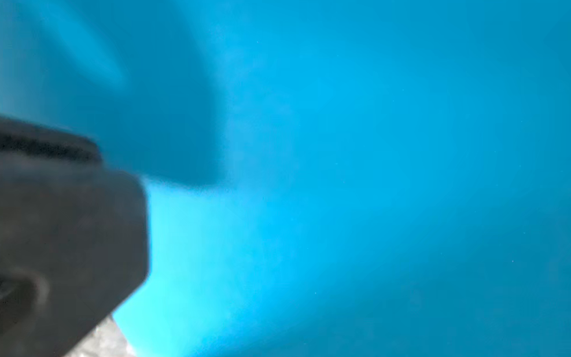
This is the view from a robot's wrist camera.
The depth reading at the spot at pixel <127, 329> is 8.8 cm.
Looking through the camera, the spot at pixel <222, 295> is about 7.6 cm away.
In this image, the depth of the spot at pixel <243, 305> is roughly 7.5 cm.
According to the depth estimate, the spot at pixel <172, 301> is 8.1 cm from the camera.
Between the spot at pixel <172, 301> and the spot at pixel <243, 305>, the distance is 1.7 cm.
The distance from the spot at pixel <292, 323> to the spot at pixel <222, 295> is 1.4 cm.
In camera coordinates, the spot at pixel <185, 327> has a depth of 8.2 cm.
